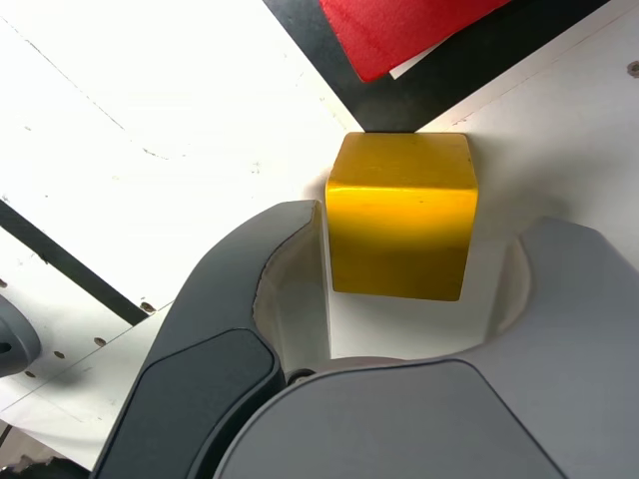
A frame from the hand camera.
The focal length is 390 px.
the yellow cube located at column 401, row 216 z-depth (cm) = 10
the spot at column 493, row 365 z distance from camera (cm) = 6
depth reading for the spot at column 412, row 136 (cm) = 13
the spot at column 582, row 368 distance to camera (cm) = 6
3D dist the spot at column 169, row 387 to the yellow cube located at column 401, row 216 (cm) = 7
